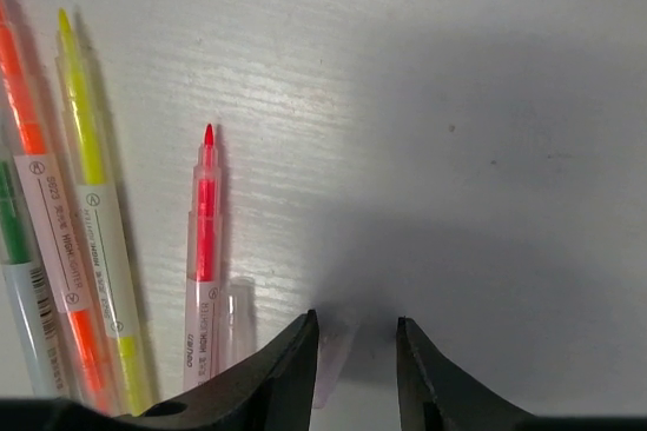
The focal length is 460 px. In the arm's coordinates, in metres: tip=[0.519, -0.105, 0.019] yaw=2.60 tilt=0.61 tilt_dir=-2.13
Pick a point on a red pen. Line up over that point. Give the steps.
Red pen: at (205, 216)
Spot straight below the gripper: (357, 323)
Offset right in the image ≈ -0.044 m
Offset up in the image ≈ 0.036 m
Image right, in the arm's axes = (cos(yaw), sin(yaw)) = (cos(2.60), sin(2.60)) = (-0.857, 0.516)
Image up, in the arm's axes = (-sin(yaw), cos(yaw)) = (-0.516, -0.857)
Move = offset right × image right + offset up × image up = -0.044 × (-0.857, 0.516) + 0.036 × (-0.516, -0.857) = (0.019, -0.054) m
Goal = tip + move = (0.519, -0.105) + (0.019, -0.054) = (0.538, -0.159) m
Length of the move = √(0.019² + (-0.054)²) = 0.057 m
Lined up already (within 0.02 m)? 0.057 ≥ 0.02, so no
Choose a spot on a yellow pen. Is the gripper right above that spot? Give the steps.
Yellow pen: at (96, 185)
Spot straight below the gripper: (357, 323)
Offset right in the image ≈ -0.076 m
Offset up in the image ≈ 0.045 m
Image right, in the arm's axes = (cos(yaw), sin(yaw)) = (cos(2.60), sin(2.60)) = (-0.857, 0.516)
Image up, in the arm's axes = (-sin(yaw), cos(yaw)) = (-0.516, -0.857)
Move = offset right × image right + offset up × image up = -0.076 × (-0.857, 0.516) + 0.045 × (-0.516, -0.857) = (0.042, -0.078) m
Goal = tip + move = (0.519, -0.105) + (0.042, -0.078) = (0.561, -0.183) m
Length of the move = √(0.042² + (-0.078)²) = 0.089 m
Lined up (within 0.02 m)? 0.089 ≥ 0.02, so no
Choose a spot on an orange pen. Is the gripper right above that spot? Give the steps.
Orange pen: at (40, 177)
Spot straight below the gripper: (357, 323)
Offset right in the image ≈ -0.092 m
Offset up in the image ≈ 0.048 m
Image right, in the arm's axes = (cos(yaw), sin(yaw)) = (cos(2.60), sin(2.60)) = (-0.857, 0.516)
Image up, in the arm's axes = (-sin(yaw), cos(yaw)) = (-0.516, -0.857)
Move = offset right × image right + offset up × image up = -0.092 × (-0.857, 0.516) + 0.048 × (-0.516, -0.857) = (0.054, -0.089) m
Goal = tip + move = (0.519, -0.105) + (0.054, -0.089) = (0.573, -0.194) m
Length of the move = √(0.054² + (-0.089)²) = 0.104 m
Lined up (within 0.02 m)? 0.104 ≥ 0.02, so no
